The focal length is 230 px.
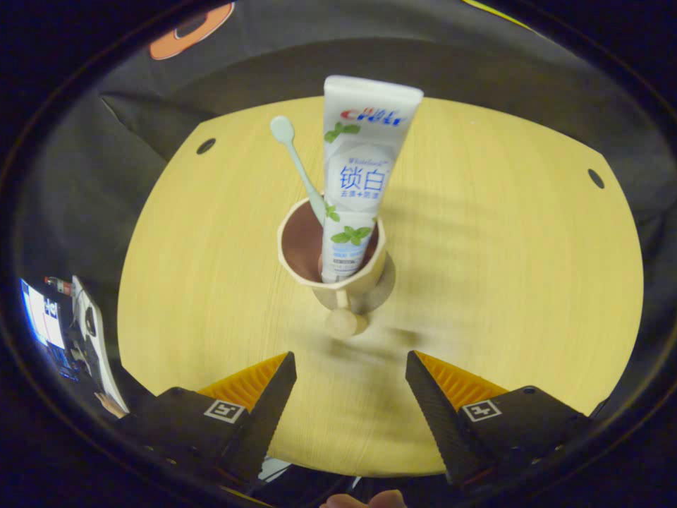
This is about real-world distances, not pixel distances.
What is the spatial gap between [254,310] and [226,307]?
0.051 m

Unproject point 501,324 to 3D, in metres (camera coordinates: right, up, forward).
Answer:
(0.216, -0.107, 0.231)

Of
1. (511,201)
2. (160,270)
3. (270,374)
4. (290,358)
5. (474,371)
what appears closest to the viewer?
(270,374)

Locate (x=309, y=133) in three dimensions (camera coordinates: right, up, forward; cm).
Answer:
(-6.2, 27.1, 38.9)

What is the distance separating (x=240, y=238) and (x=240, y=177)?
14.9cm

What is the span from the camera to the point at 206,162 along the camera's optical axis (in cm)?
42.9

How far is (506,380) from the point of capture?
0.201m

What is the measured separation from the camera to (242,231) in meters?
0.346

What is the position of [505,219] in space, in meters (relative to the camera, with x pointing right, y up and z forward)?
(0.249, 0.061, 0.267)

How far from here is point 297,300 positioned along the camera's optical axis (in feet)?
0.973

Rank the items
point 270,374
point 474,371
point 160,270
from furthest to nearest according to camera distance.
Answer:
point 160,270
point 474,371
point 270,374

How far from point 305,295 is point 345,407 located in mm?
187

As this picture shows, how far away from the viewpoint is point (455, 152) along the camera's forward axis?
1.035 ft

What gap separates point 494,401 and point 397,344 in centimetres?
20.4

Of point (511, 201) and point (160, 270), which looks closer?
point (511, 201)

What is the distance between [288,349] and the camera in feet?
0.911

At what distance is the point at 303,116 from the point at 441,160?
1.033 ft

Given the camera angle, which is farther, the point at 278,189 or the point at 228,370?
the point at 278,189

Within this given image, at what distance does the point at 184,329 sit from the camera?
0.312m

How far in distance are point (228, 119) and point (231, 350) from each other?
640mm

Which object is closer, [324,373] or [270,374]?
[270,374]

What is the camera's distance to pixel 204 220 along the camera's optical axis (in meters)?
0.370

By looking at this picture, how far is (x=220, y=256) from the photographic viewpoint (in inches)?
13.36
